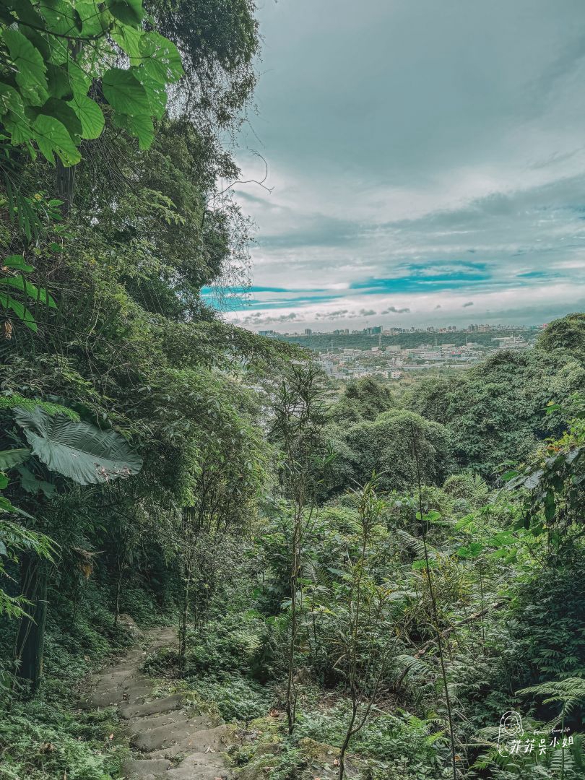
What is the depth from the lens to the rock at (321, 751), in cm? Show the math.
Edge pixels: (298, 745), (338, 758)
Actual size parallel to the image plane ≈ 24.1 cm
Size in pixels = sqrt((338 - 298)^2 + (758 - 745)^2) = 42 px
Focal length ≈ 400 px
Distance = focal length * actual size / size in pixels = 400 * 24.1 / 42 = 229.5 cm
